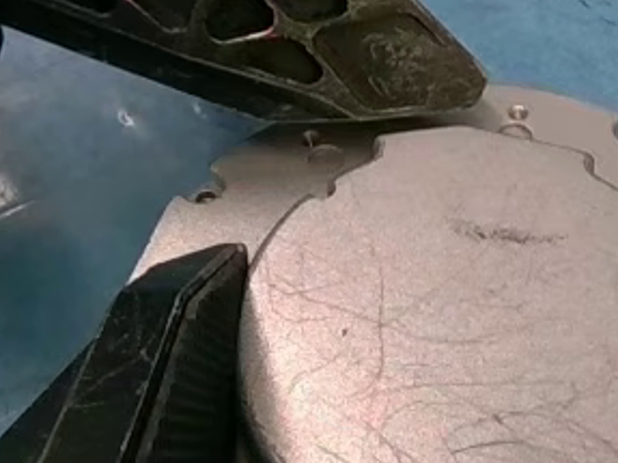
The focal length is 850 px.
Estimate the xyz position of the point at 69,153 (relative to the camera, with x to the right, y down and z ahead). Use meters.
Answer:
(-0.049, -0.016, 0.179)

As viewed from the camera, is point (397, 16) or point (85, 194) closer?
point (397, 16)

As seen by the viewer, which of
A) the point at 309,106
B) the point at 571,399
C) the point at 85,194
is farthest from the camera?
the point at 85,194

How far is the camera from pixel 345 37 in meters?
0.105

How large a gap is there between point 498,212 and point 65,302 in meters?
0.090

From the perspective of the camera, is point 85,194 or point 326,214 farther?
point 85,194

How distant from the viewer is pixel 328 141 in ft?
0.388

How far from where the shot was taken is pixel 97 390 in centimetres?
7.3

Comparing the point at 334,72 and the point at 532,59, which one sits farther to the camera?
the point at 532,59

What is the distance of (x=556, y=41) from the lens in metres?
0.187

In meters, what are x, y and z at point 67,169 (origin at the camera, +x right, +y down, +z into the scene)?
(-0.049, -0.013, 0.177)

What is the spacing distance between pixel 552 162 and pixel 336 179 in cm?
2.8

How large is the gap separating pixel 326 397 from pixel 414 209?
0.027 m

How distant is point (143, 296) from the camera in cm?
8.5

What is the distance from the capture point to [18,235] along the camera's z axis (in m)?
0.169

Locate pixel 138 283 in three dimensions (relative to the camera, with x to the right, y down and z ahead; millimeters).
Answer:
(-17, 5, 89)

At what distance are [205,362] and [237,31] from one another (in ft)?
0.137

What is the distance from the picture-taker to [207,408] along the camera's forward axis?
84 millimetres

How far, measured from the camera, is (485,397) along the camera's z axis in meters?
0.088

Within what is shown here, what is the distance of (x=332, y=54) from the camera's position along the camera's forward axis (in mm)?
106

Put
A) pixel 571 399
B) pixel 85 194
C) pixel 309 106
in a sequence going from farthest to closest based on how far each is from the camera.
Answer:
pixel 85 194 → pixel 309 106 → pixel 571 399

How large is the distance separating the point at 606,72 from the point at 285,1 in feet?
0.341

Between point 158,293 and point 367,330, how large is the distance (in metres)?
0.023
